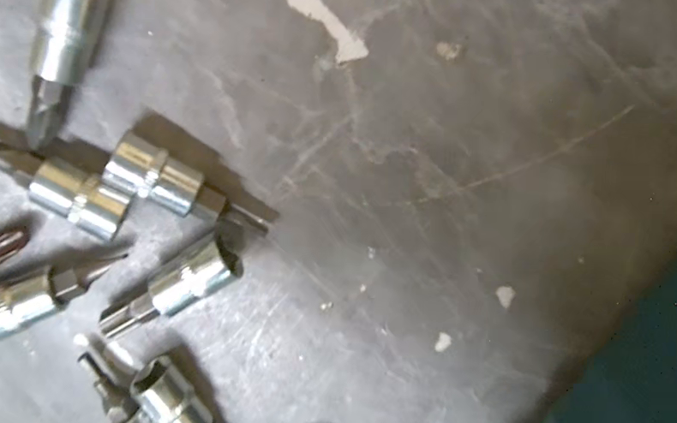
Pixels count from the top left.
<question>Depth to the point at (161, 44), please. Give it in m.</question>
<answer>Around 0.111 m.</answer>
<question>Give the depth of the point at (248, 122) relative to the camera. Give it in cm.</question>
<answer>Around 11.8 cm.</answer>
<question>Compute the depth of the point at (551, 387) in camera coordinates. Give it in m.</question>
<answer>Around 0.148 m.</answer>
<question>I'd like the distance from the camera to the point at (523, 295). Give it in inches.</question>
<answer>Around 5.5 in.</answer>
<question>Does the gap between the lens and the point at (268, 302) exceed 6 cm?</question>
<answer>Yes.</answer>
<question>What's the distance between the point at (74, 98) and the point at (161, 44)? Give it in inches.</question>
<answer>Around 0.8 in.</answer>
